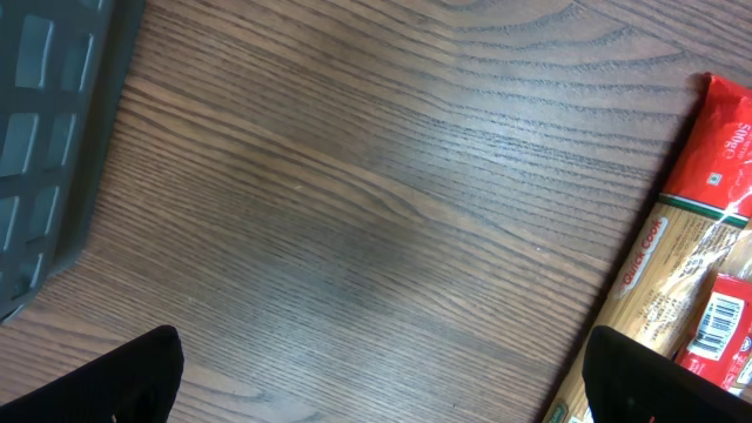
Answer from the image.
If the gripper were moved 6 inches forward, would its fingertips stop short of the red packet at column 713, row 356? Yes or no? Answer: no
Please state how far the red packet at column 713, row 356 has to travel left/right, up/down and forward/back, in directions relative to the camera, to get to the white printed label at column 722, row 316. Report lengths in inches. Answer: right 0.1 inches, then up 0.8 inches, then back 0.1 inches
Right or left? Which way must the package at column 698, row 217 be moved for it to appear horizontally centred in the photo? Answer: left
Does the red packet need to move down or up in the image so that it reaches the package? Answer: up
